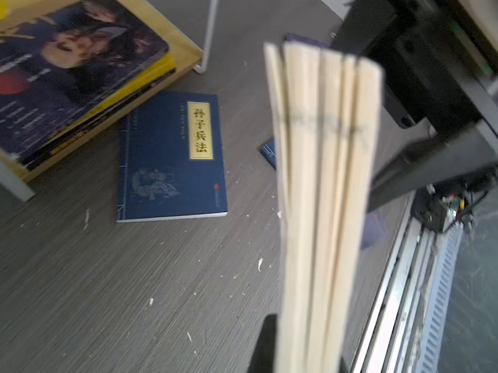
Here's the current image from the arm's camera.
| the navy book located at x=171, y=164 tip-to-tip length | 18.3 cm |
